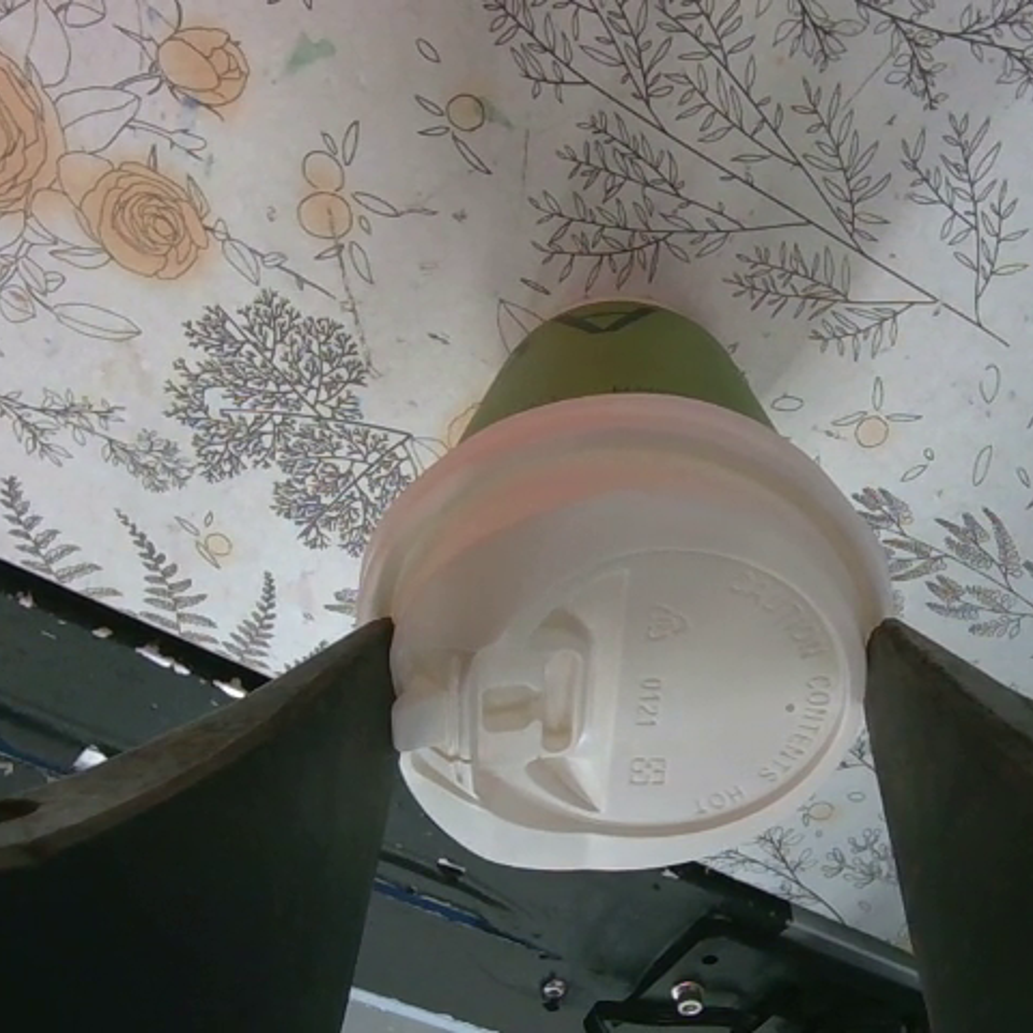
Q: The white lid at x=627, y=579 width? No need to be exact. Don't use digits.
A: three inches
